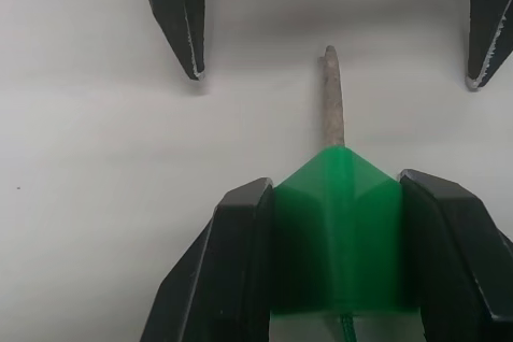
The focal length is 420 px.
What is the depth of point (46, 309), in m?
0.09
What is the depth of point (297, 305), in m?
0.08
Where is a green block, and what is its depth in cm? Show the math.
Location: (337, 226)
Edge pixels: (337, 146), (339, 312)
Apparent size = √((339 − 337)² + (312 − 146)²) = 166 px
True size ≈ 3.1 cm
Distance from the camera = focal length × true size ÷ apparent size = 420 × 3.1 ÷ 166 = 7.8 cm
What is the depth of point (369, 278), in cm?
7.5
